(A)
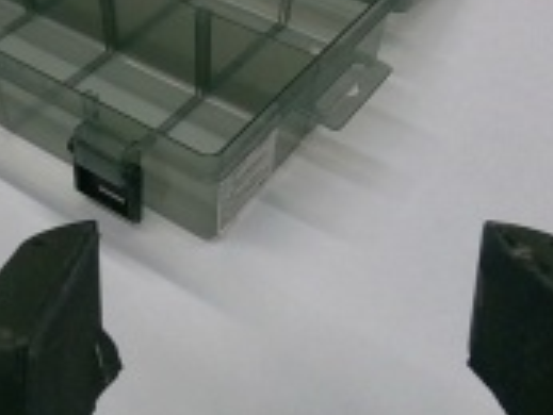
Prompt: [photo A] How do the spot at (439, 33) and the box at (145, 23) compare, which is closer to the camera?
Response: the box at (145, 23)

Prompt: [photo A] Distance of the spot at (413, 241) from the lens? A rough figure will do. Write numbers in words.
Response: twenty-four centimetres

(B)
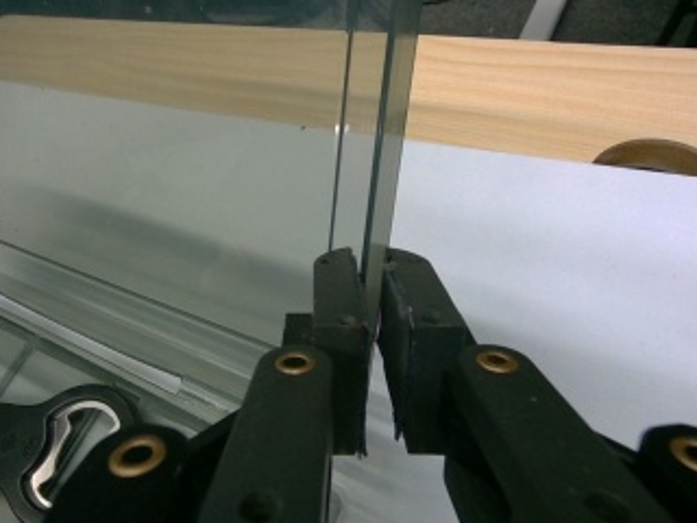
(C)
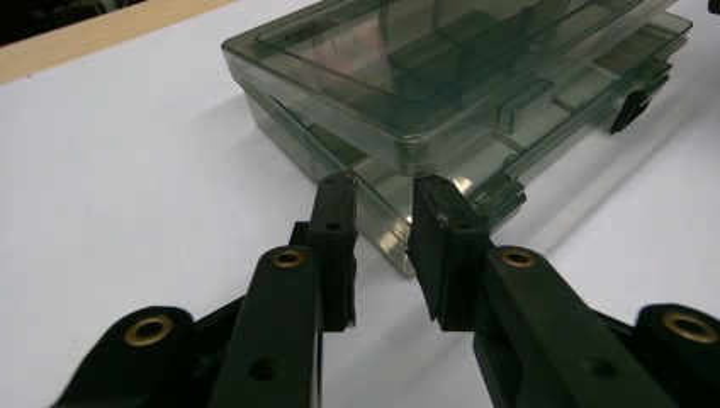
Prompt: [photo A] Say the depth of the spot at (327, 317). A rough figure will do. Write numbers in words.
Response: twenty-two centimetres

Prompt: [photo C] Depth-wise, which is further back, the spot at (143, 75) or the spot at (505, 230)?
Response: the spot at (143, 75)

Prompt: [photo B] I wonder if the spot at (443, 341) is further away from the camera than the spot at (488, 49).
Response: no

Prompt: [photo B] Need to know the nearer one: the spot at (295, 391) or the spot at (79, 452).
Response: the spot at (295, 391)

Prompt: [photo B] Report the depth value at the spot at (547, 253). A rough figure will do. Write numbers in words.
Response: sixteen centimetres

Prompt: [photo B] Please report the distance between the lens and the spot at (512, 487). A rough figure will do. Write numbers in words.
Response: five centimetres

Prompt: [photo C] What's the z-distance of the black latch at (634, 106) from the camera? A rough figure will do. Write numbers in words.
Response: eighteen centimetres

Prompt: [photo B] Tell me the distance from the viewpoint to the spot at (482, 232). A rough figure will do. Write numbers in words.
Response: seventeen centimetres

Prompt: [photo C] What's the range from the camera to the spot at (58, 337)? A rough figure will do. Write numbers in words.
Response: fourteen centimetres

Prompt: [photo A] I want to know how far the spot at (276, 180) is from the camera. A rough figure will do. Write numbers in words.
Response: twenty-six centimetres

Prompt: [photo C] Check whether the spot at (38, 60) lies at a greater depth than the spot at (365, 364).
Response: yes

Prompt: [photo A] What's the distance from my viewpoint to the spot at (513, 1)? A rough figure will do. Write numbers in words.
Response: thirty-five centimetres

